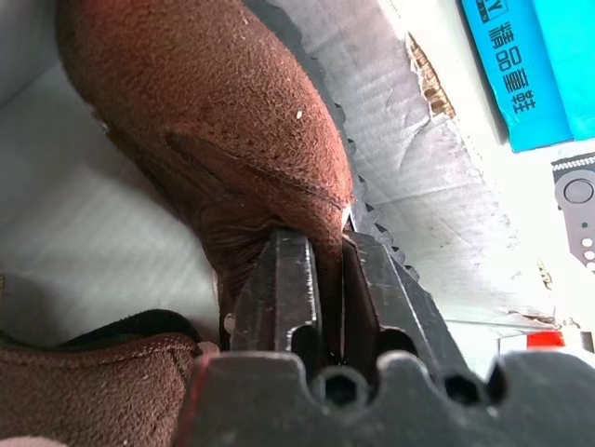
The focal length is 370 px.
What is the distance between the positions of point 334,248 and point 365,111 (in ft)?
0.214

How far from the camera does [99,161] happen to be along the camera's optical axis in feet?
0.397

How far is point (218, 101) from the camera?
0.075m

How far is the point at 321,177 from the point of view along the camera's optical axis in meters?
0.080

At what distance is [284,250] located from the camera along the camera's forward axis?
0.077m

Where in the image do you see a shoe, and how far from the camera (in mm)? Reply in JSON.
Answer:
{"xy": [222, 141], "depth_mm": 75}

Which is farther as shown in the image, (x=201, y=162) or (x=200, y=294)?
(x=200, y=294)

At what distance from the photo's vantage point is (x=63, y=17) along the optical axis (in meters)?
0.077

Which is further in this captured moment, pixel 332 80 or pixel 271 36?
pixel 332 80

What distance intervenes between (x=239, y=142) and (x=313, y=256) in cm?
3.0

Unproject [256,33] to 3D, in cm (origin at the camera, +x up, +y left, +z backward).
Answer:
(4.0, 0.8, -7.7)

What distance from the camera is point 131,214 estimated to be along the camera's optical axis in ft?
0.413

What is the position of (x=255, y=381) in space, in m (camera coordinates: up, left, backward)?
(-0.020, 0.005, -0.047)

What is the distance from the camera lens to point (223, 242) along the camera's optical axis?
0.095 m

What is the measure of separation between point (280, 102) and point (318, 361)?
0.052 metres

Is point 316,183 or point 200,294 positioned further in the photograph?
point 200,294

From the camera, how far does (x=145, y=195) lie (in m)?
0.129
